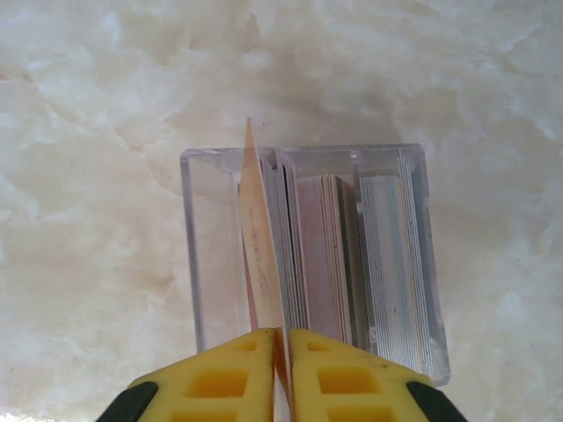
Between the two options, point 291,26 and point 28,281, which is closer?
point 28,281

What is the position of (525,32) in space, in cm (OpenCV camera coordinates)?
(14.8, -11.1, 20.8)

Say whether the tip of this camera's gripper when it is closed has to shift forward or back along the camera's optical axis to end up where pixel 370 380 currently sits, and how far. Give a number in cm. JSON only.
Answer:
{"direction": "back", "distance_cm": 2.5}

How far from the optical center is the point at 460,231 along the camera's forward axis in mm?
196

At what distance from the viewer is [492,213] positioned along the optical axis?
19.9 centimetres

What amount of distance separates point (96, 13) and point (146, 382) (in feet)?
0.66

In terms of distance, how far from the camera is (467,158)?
0.20 m

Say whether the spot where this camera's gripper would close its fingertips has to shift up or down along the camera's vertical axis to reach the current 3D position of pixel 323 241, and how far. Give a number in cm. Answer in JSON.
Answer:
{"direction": "up", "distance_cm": 2.5}

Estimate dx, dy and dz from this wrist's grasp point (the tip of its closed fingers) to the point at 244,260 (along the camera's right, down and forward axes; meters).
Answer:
(-0.019, -0.012, 0.081)

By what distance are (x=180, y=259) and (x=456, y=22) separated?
0.692ft

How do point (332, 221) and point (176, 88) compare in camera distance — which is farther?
point (176, 88)

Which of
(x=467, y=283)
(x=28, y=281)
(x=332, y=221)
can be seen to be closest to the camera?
(x=332, y=221)

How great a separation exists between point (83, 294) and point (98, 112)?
3.75 inches

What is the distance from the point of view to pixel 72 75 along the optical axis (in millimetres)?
183

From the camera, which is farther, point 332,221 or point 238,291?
point 238,291

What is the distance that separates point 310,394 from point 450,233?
165 mm

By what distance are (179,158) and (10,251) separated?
0.319 feet

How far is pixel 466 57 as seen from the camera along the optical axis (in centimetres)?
20.4

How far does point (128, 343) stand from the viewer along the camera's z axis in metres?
0.18

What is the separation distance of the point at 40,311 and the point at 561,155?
30.4 centimetres

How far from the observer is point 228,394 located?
0.07 meters

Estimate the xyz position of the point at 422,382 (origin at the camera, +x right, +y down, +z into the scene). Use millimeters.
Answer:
(26, 31, 63)

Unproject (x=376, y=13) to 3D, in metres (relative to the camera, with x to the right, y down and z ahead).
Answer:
(0.055, -0.117, 0.200)

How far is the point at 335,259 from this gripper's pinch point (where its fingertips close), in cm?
4.6

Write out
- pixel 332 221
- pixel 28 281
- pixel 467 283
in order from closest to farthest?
1. pixel 332 221
2. pixel 28 281
3. pixel 467 283

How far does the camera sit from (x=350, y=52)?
0.647ft

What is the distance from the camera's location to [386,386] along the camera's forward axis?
0.205 ft
